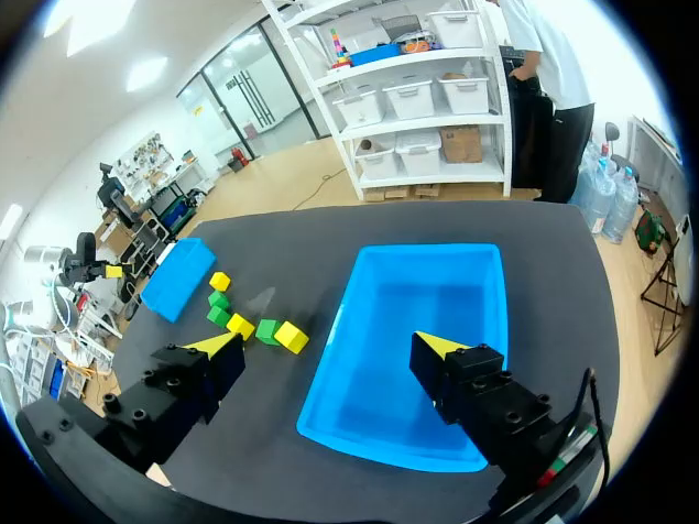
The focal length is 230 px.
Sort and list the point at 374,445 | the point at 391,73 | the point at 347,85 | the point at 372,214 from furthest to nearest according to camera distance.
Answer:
1. the point at 347,85
2. the point at 391,73
3. the point at 372,214
4. the point at 374,445

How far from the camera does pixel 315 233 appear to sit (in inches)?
18.61

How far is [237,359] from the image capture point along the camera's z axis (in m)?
0.087

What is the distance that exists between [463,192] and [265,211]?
1901 mm

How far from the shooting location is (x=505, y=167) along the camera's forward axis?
1.137 metres

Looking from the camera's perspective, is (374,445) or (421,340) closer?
(421,340)

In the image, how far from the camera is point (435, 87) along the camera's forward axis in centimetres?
109.3

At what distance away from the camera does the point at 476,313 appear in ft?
0.821

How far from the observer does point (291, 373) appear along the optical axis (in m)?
0.289

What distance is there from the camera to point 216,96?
9.332ft

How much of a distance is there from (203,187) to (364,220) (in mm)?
4626

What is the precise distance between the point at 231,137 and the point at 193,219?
177.6cm

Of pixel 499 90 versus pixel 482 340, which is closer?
pixel 482 340

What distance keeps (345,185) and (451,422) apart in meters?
2.133

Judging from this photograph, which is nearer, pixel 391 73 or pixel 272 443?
pixel 272 443

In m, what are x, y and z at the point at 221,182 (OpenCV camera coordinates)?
(-2.562, -1.608, 3.996)

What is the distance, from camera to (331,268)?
0.394 m

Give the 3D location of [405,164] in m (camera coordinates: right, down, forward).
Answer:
(0.378, -0.641, 1.418)

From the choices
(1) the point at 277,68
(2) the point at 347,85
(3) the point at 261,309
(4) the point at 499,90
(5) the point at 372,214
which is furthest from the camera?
(1) the point at 277,68

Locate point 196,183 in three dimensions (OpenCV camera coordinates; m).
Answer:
(-3.058, -1.575, 3.752)

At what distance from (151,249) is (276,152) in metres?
2.652

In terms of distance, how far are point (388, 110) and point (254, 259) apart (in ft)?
4.635

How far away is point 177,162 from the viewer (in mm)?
3408
